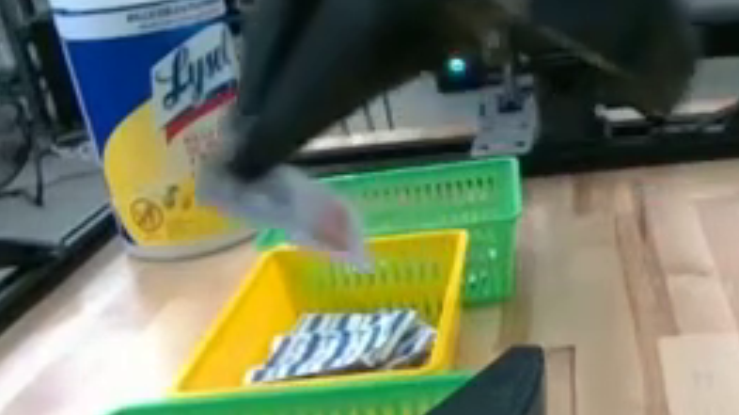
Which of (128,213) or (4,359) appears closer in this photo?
(4,359)

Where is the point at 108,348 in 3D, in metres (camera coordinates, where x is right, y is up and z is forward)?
(-0.159, -0.090, 0.630)

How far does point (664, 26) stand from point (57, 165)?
3.95 m

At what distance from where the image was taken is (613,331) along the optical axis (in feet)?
1.74

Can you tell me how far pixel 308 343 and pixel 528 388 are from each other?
43.8cm

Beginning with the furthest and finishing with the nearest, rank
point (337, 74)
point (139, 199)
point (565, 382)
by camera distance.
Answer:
point (139, 199) → point (565, 382) → point (337, 74)

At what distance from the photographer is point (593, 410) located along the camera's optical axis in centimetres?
45.9

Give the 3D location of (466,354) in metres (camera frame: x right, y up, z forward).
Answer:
(0.058, -0.086, 0.539)

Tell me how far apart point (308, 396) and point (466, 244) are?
8.10 inches

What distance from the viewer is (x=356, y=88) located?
25.9 centimetres

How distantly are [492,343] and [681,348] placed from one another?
0.370 ft

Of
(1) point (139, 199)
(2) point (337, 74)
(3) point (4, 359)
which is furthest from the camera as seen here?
(1) point (139, 199)

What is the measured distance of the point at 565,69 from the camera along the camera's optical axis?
0.79m

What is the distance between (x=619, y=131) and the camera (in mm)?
817

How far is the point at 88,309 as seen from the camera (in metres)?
0.70

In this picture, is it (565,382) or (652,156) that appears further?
(652,156)

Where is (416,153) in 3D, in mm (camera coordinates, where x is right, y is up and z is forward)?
(46, 50, 864)

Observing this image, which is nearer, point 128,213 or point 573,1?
point 573,1

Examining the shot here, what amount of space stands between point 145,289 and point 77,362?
10.0 cm

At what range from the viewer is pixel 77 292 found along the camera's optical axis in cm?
73.5

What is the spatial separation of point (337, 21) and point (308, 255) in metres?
0.34

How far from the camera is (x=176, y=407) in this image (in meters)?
0.41

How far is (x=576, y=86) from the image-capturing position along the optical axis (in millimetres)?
795
